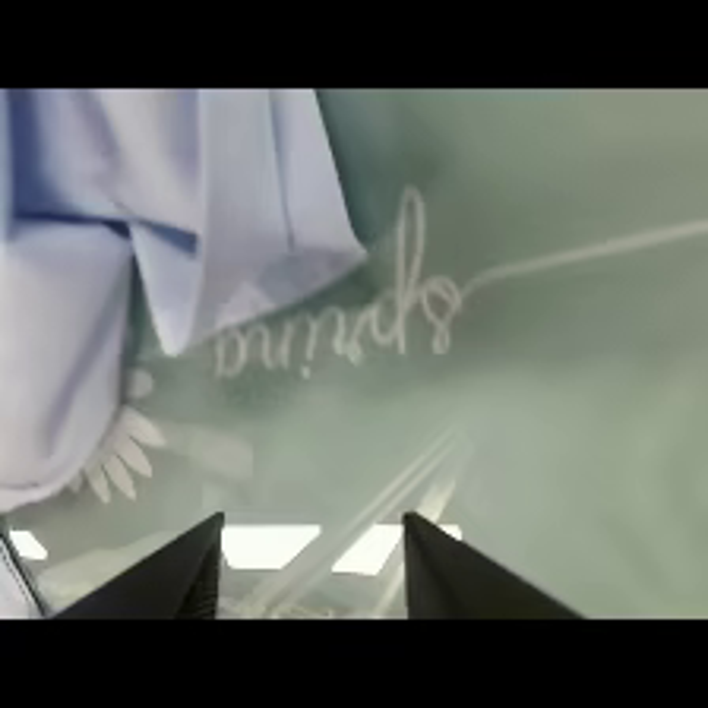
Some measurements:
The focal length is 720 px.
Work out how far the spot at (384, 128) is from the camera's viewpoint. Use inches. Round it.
Roughly 7 inches from the viewpoint.
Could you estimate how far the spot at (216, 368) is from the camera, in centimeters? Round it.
It's 26 centimeters away.
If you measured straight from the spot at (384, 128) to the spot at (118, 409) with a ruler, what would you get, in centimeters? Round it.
It comes to 17 centimeters.
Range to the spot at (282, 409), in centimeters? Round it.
It's roughly 25 centimeters from the lens.
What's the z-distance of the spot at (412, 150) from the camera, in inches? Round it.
Approximately 7 inches.
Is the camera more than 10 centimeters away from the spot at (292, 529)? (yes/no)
Yes
